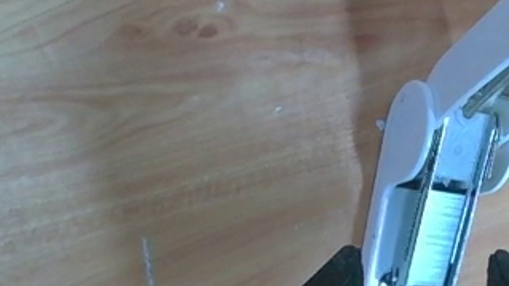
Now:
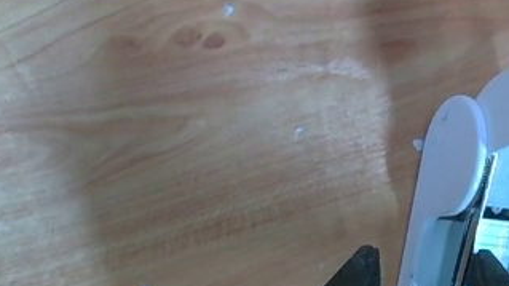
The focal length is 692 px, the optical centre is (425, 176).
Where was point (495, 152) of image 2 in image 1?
[441, 121]
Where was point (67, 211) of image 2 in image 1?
[81, 170]
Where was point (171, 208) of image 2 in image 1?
[168, 171]
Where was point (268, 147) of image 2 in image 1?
[252, 122]
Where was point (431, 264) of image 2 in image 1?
[390, 227]
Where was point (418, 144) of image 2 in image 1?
[381, 124]
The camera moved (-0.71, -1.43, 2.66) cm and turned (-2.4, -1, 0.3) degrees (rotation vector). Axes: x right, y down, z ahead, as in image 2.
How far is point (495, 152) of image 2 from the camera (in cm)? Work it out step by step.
Same point in image 1: (441, 121)
Lens distortion: small
Corrected for the turn = (441, 121) rotated by (2.4, 1, -0.3) degrees = (453, 92)
Disparity in y = 92 - 152 = -60 px
Pixels from centre = 92 - 176 = -84 px
Depth = (focal length * move down - pixels from centre * move ahead) / disparity = (692 * (-1.43) - (-84) * 2.66) / (-60) = (-989.56 - (-223.44)) / (-60) = -766.12 / (-60) = 12.8 cm
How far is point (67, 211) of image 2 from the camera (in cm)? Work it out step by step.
Same point in image 1: (81, 170)
Lens distortion: small
Corrected for the turn = (81, 170) rotated by (2.4, 1, -0.3) degrees = (95, 143)
Disparity in y = 143 - 211 = -68 px
Pixels from centre = 143 - 176 = -33 px
Depth = (focal length * move down - pixels from centre * move ahead) / disparity = (692 * (-1.43) - (-33) * 2.66) / (-68) = (-989.56 - (-87.78)) / (-68) = -901.78 / (-68) = 13.3 cm
